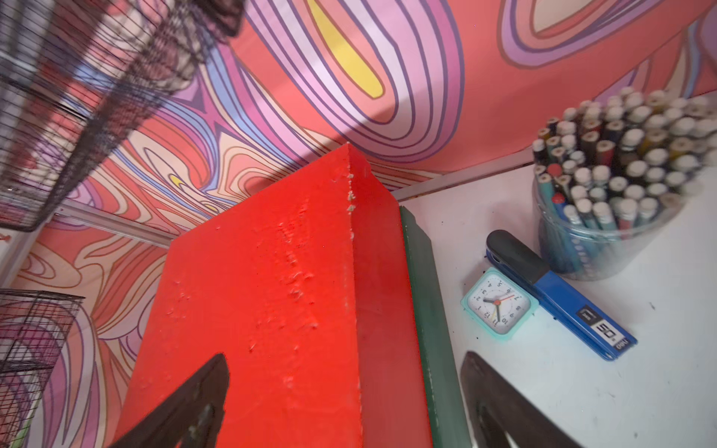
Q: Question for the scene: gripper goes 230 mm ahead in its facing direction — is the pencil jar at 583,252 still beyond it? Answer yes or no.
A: no
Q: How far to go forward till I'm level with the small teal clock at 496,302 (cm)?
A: 16.6 cm
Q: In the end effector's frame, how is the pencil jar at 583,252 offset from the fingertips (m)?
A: right by 0.205 m, down by 0.031 m and forward by 0.125 m
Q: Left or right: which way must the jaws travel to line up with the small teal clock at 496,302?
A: right
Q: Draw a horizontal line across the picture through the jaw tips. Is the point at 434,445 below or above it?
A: below
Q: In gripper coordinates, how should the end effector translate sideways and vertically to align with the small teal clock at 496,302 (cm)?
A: right by 17.5 cm and down by 12.2 cm
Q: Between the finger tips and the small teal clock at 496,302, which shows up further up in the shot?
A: the small teal clock at 496,302
